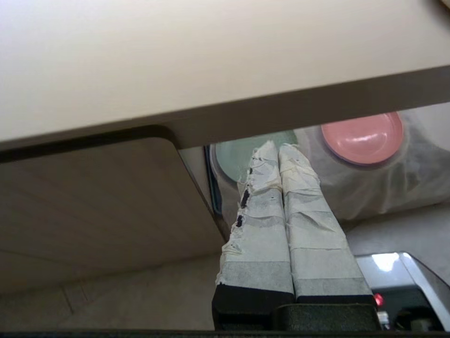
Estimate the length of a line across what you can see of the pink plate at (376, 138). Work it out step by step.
Physical size ≈ 18.1 cm
Edge pixels: (329, 147), (403, 134)
Size in pixels = √((403 - 329)² + (147 - 134)²) = 75 px
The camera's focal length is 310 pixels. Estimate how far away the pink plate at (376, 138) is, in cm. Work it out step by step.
Distance = focal length × physical size / size in pixels = 310 × 18.1 / 75 = 74.8 cm
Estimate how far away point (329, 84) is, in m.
0.304
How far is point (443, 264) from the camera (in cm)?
108.8
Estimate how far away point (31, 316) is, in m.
1.058
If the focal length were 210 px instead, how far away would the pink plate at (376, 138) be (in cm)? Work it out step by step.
Distance = focal length × physical size / size in pixels = 210 × 18.1 / 75 = 50.7 cm
